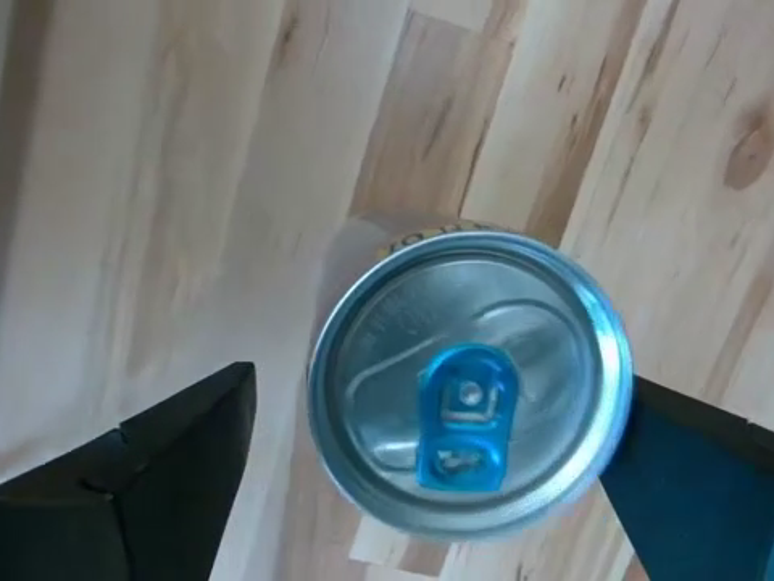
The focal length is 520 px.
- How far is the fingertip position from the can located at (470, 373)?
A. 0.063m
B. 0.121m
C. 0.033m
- C. 0.033m
